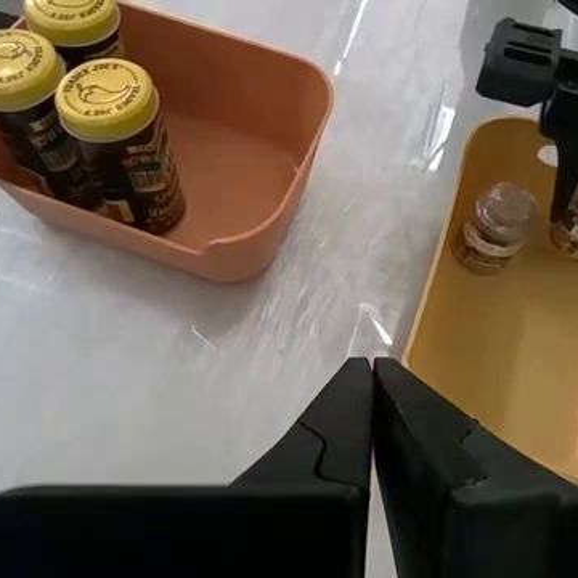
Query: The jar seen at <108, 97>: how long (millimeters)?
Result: close to 109mm
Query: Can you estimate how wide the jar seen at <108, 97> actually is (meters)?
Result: I'd estimate 0.042m.
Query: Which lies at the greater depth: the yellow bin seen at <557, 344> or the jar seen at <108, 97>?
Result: The yellow bin is deeper.
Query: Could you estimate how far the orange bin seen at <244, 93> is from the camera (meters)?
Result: 0.359m or so.
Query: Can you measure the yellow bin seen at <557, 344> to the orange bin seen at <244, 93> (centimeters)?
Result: Just about 27.0cm.
